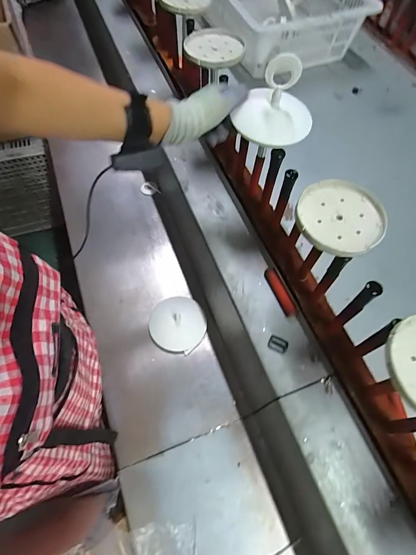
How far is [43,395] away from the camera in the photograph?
0.290 meters

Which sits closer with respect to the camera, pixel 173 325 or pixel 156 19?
pixel 173 325

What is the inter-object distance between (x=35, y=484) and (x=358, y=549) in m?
0.417

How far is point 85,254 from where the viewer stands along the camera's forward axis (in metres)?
0.851

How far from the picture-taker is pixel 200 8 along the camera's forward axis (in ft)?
2.186

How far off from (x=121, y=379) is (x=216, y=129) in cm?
50.9

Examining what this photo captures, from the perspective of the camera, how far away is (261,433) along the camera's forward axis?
0.595 meters

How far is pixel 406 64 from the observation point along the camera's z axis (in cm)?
87.0

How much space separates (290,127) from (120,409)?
22.99 inches

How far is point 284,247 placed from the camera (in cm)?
57.5

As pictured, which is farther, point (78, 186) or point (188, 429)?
point (78, 186)

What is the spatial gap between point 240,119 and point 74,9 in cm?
145.5

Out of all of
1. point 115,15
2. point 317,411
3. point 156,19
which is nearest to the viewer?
point 317,411

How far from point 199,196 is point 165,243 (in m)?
0.211

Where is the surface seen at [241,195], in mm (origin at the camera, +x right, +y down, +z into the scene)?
(67, -162, 630)

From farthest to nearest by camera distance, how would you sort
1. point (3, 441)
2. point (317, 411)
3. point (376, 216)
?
point (317, 411)
point (376, 216)
point (3, 441)

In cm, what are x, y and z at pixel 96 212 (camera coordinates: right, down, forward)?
(-31.2, -18.1, 88.4)

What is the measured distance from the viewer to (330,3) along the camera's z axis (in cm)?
92.2

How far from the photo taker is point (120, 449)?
59.3 cm

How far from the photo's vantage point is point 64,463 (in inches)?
17.44

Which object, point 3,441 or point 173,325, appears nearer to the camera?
point 3,441

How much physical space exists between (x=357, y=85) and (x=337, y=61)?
0.531 ft

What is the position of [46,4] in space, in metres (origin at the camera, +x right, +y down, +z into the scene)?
(-0.702, -1.188, 1.381)
